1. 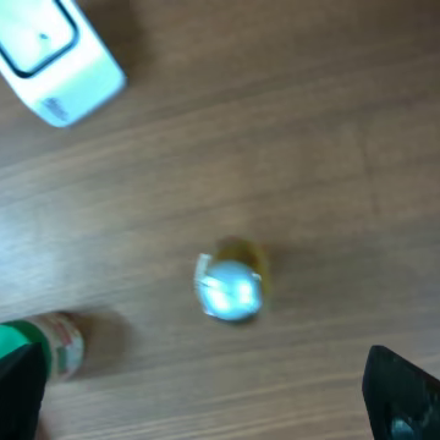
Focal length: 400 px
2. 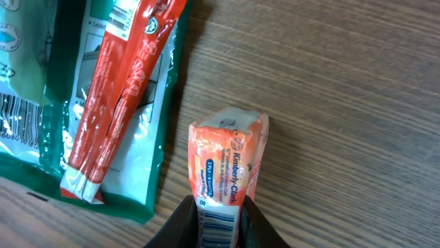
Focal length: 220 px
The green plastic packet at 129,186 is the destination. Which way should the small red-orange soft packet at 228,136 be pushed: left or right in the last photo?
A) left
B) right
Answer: A) left
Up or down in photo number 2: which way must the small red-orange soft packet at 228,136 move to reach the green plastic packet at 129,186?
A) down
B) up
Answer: A) down
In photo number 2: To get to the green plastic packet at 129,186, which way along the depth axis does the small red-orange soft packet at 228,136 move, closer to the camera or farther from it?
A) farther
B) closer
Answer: A) farther
